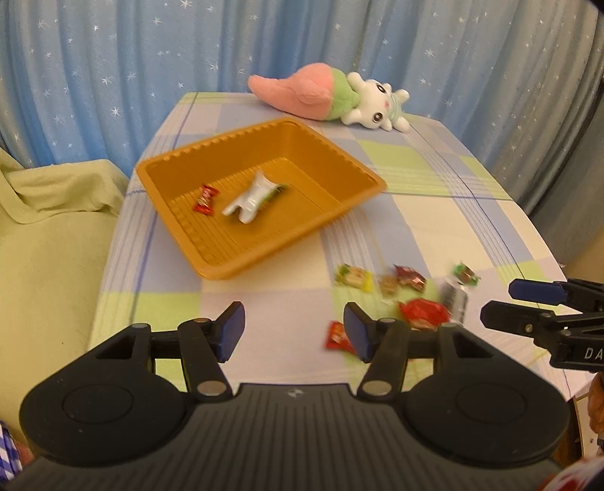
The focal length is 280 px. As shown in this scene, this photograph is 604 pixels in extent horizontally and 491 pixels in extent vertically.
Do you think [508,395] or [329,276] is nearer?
[508,395]

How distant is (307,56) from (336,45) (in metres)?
0.132

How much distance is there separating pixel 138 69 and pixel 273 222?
69.3 centimetres

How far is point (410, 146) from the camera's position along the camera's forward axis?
60.5cm

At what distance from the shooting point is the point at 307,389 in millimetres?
60

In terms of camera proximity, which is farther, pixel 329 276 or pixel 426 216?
pixel 426 216

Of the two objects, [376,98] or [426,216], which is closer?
[426,216]

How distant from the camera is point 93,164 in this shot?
2.257 feet

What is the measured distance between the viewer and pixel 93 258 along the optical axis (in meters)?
0.667

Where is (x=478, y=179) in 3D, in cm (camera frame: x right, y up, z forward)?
(44.7, 14.6, 56.8)

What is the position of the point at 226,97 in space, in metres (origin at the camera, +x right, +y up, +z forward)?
(-0.182, 0.376, 0.664)

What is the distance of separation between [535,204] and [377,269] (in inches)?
56.37

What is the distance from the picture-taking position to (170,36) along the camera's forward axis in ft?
1.865

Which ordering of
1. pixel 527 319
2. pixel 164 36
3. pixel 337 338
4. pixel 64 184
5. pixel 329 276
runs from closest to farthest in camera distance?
pixel 527 319, pixel 337 338, pixel 329 276, pixel 164 36, pixel 64 184

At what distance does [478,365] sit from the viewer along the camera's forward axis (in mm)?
60

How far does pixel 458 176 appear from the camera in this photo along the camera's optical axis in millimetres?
553

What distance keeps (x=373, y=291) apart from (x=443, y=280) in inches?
4.55

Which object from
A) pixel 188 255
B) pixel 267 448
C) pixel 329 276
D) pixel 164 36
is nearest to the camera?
pixel 267 448

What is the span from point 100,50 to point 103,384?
0.896 metres

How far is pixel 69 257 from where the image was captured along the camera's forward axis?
648 millimetres

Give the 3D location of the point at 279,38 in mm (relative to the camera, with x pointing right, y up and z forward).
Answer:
(-46, 586, 669)

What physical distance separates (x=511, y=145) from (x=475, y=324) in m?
1.248

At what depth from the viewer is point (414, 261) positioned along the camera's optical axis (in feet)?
1.210
